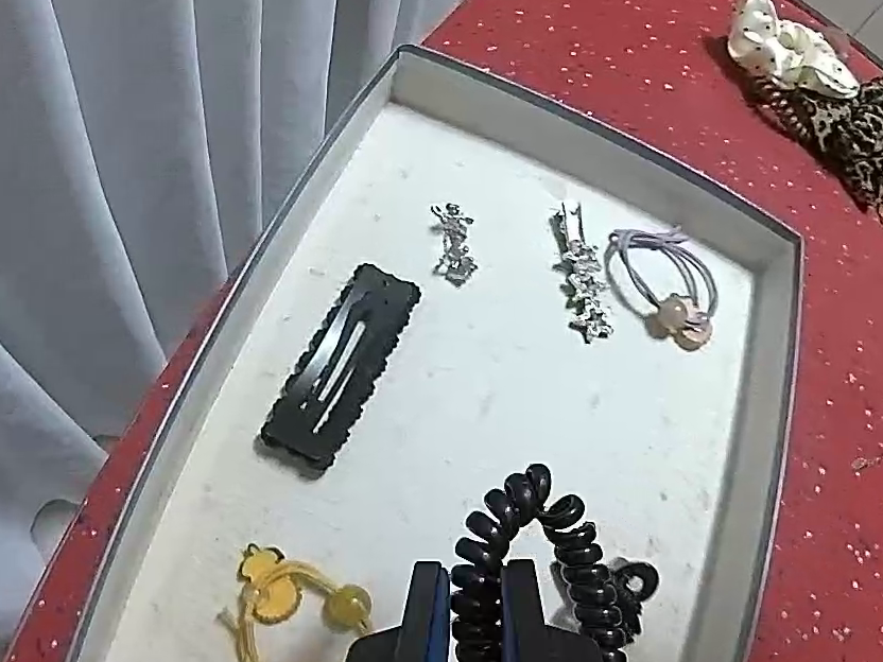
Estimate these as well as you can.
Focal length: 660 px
Measured horizontally, which is nearer the left border of the photo: the silver star clip at x=581, y=285 or the black snap clip at x=342, y=354?
The black snap clip
Trimming one side off the image so that the part of the white tray at x=771, y=366 is cut out, which side goes, the left or right?
Right
If you cut the picture in two and binned the half without the silver star clip at x=581, y=285, which half, right or left, did you bin?
Left
